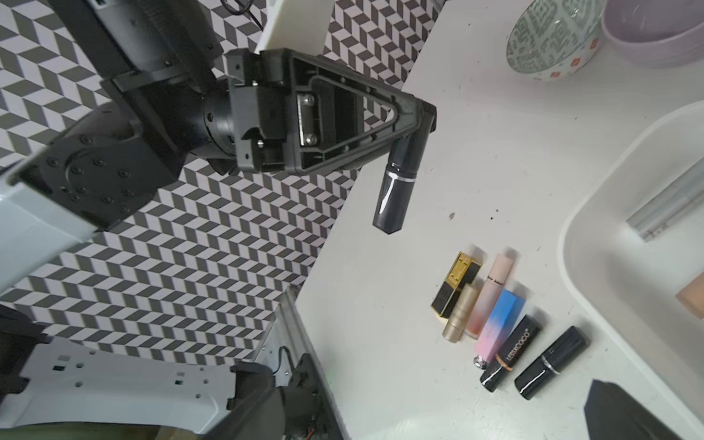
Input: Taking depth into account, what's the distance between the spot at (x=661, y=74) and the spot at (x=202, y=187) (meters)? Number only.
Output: 0.687
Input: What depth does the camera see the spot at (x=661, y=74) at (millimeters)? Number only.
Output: 256
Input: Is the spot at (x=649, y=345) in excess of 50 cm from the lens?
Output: No
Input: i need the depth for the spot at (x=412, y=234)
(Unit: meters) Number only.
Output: 0.476
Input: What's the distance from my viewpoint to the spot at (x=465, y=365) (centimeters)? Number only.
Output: 33.7
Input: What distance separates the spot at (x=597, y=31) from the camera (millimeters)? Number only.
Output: 281
